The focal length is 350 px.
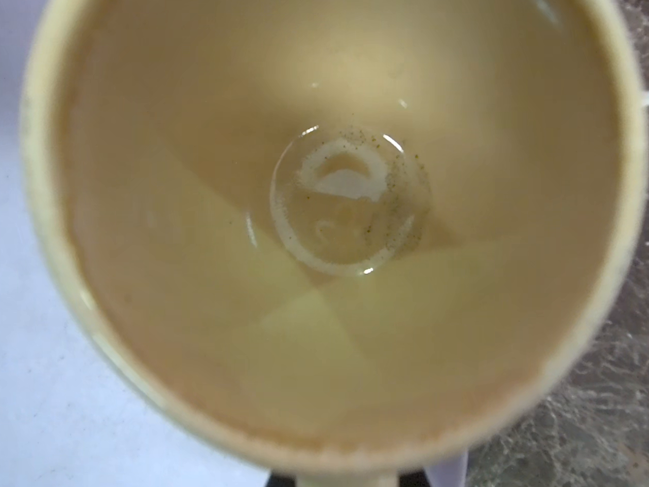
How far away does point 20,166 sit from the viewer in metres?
0.143

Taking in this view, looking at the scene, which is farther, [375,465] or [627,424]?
[627,424]

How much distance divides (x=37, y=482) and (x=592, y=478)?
0.215 m

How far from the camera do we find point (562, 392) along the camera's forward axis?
0.444ft

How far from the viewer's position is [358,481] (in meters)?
0.066

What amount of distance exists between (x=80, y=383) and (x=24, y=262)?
49 millimetres

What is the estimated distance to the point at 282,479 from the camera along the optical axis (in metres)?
0.067

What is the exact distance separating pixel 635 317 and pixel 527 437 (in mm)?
62

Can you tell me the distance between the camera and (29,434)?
0.474ft

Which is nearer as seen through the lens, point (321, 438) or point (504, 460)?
point (321, 438)

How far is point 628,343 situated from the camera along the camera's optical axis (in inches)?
5.25

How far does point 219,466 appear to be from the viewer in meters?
0.140

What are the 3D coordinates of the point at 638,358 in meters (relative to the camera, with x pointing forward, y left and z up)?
(0.133, -0.125, -0.042)

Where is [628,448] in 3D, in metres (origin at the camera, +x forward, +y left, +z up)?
(0.134, -0.119, -0.075)

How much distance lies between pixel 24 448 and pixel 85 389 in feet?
0.102

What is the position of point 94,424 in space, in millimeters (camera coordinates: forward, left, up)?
(143, 88, -65)

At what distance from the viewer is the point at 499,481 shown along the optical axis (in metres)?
0.137

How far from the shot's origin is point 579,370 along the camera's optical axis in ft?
0.442

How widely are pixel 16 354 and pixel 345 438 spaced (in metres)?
0.155

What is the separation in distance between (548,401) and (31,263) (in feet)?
0.686
